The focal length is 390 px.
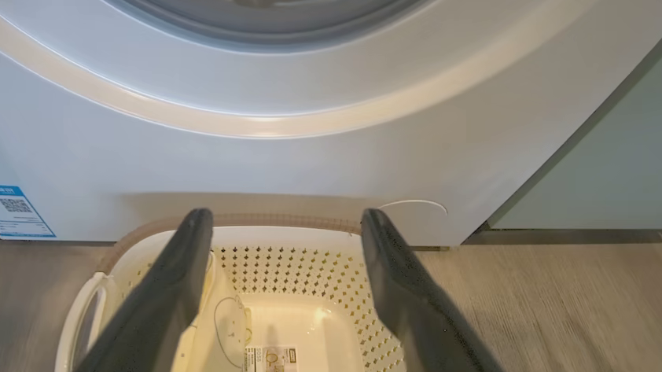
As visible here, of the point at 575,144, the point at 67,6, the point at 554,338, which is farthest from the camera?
the point at 554,338

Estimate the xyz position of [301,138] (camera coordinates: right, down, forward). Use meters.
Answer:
(-0.027, -0.041, 0.333)

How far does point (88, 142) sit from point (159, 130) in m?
0.066

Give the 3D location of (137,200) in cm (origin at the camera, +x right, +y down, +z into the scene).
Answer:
(-20.4, 1.7, 38.4)

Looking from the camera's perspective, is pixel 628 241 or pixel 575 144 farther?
pixel 628 241

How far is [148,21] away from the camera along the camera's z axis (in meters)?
0.245

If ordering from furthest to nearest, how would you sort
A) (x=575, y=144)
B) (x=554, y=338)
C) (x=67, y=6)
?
(x=554, y=338)
(x=575, y=144)
(x=67, y=6)

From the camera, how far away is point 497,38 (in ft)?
0.952

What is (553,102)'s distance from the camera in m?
0.333

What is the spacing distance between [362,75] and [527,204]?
0.282 meters

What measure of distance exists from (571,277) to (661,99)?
0.347 metres

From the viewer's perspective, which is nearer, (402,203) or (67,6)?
(67,6)

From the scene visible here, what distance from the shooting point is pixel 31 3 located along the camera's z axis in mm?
220

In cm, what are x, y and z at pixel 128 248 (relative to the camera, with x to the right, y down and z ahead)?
(-18.7, 5.9, 33.8)

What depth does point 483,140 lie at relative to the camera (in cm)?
36.4

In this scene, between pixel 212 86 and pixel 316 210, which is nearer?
pixel 212 86

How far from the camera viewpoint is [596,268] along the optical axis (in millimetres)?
632

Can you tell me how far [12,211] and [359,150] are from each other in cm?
37.6

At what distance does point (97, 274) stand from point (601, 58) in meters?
0.445

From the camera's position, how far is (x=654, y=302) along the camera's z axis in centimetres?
61.7

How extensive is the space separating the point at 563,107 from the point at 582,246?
1.339 feet

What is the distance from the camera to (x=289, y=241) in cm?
40.2

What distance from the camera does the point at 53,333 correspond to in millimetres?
409
